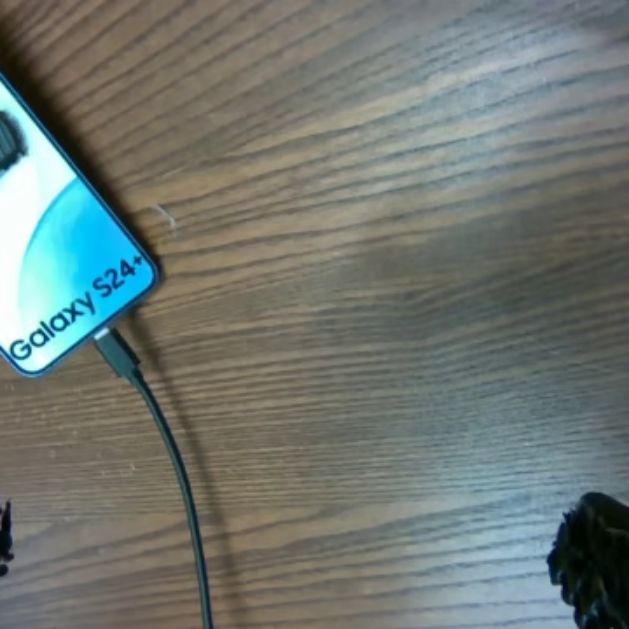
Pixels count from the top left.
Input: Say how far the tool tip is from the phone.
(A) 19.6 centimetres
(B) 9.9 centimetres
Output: (A) 19.6 centimetres
